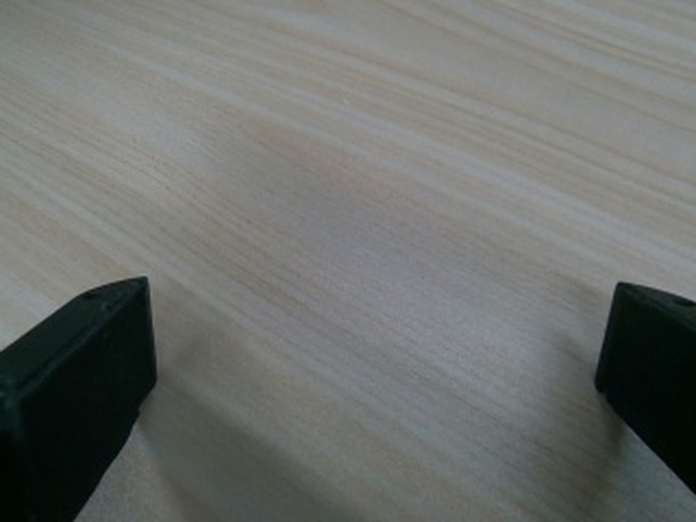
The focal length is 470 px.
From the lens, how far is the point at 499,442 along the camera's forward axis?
0.096 m

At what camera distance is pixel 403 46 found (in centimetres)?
14.6

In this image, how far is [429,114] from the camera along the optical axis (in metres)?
0.134

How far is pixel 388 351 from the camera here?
10.3cm

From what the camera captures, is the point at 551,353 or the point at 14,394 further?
the point at 551,353

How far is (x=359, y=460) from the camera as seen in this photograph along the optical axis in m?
0.093

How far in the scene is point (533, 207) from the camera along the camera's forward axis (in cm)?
12.1

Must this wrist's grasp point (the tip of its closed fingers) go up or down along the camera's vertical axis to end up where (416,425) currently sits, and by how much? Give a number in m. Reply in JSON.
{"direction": "down", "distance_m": 0.027}

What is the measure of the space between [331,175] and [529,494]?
0.084 metres

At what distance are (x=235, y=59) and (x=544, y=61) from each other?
0.093 meters

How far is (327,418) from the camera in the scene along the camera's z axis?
9.7cm

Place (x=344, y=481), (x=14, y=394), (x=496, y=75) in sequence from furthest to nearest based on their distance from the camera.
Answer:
1. (x=496, y=75)
2. (x=344, y=481)
3. (x=14, y=394)

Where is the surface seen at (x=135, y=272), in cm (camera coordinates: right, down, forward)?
(-5.0, 0.3, 11.0)

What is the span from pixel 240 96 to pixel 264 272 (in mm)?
57

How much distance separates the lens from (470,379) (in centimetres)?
10.1

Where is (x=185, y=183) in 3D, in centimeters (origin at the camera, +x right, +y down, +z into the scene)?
(-4.2, -2.0, 12.1)

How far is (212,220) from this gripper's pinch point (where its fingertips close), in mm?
42

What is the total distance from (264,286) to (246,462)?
0.124ft

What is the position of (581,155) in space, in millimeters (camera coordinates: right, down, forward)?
(62, -28, 128)

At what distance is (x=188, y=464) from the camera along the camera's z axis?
0.092 meters

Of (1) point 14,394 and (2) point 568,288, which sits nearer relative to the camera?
(1) point 14,394

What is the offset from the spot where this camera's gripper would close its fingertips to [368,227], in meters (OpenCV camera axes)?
(0.001, -0.015, 0.004)

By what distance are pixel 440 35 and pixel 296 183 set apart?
7.1cm

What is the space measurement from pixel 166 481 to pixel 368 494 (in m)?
0.040

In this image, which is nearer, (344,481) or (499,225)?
(344,481)

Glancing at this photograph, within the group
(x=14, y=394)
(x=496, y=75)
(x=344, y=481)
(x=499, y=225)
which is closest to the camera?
(x=14, y=394)

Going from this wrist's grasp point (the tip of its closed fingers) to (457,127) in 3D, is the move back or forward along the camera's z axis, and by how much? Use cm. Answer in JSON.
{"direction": "forward", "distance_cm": 1.9}
